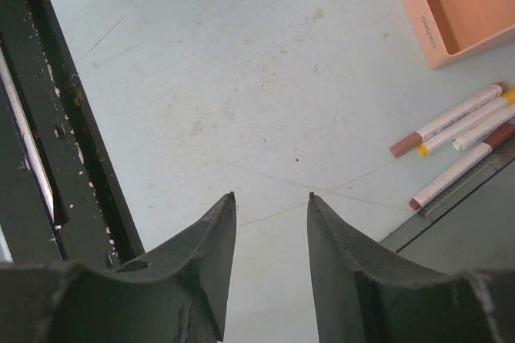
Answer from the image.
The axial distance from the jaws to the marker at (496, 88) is 17.3 cm.
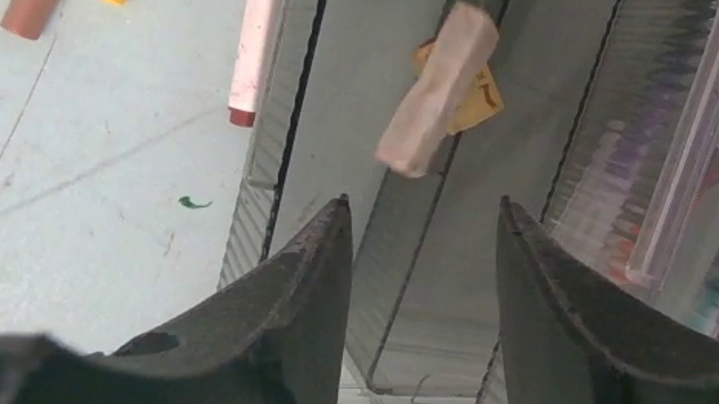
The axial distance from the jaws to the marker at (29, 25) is 9.1 cm.
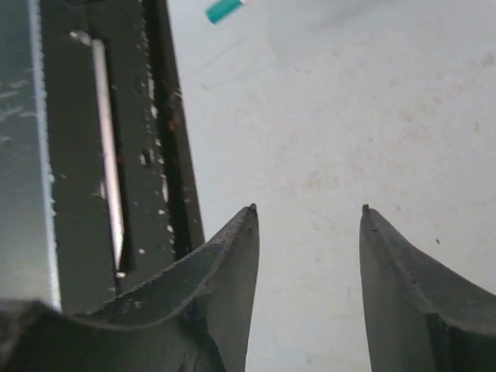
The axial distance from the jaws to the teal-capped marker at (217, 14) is 22.3 cm.
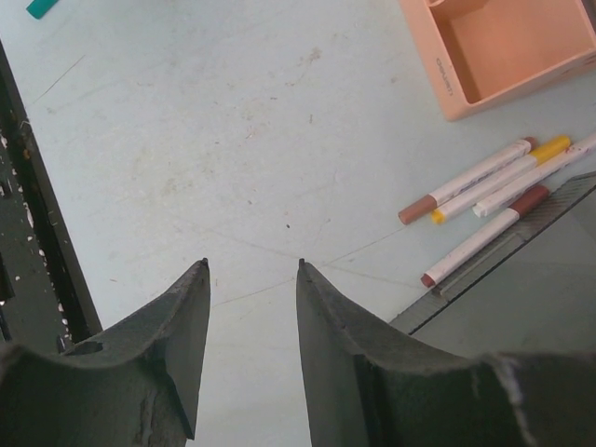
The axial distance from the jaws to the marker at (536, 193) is 14.0 cm.
